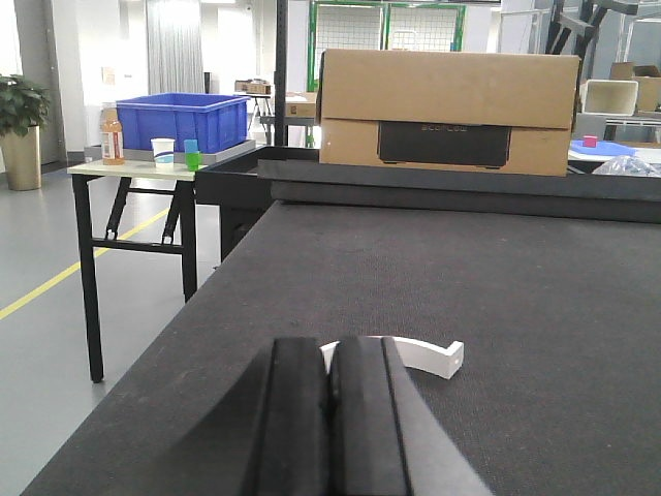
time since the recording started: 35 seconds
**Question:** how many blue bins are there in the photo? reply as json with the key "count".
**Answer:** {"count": 1}

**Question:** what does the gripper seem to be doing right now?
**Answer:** it seems to be reaching for or lining up with a curved white piece on the dark surface.

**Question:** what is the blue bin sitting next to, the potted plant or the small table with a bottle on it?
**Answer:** the small table

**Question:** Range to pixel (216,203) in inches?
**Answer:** 61.5

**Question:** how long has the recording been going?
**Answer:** the recording has been going for 35 seconds.

